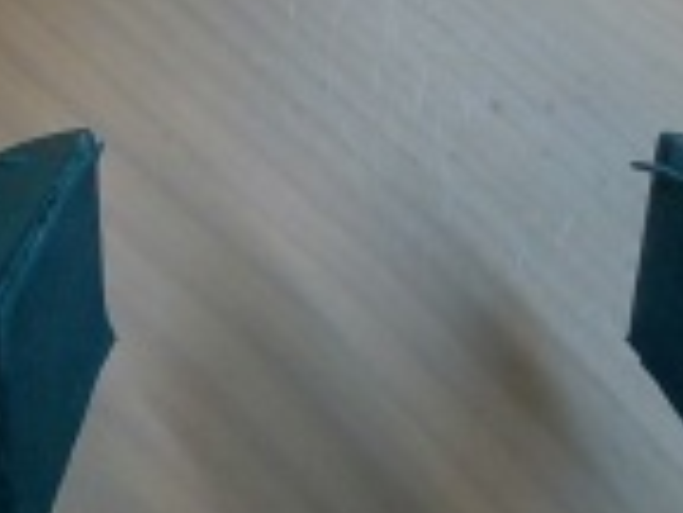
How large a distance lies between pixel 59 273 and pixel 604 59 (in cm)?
8.3

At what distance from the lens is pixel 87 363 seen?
9.0cm

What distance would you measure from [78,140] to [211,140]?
0.141 feet

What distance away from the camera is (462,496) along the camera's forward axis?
125 millimetres

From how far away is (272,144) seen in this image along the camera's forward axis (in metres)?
0.13

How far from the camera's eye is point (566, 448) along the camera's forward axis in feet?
0.41

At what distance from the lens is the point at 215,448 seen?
0.409ft

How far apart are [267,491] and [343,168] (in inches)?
1.60

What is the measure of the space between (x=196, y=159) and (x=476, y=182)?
0.04 metres

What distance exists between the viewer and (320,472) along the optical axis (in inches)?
4.91

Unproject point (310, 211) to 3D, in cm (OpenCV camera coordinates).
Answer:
(-0.4, -0.6, 13.1)

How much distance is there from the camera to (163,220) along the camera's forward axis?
130 millimetres

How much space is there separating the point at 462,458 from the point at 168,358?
0.122ft

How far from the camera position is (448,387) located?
12.7cm

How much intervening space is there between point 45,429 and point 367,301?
0.187 ft

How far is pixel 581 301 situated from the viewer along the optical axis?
0.426 feet

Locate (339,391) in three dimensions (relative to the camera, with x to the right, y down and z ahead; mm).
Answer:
(-1, 16, 127)

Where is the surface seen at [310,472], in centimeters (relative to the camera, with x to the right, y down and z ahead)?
(-0.4, 2.5, 12.5)
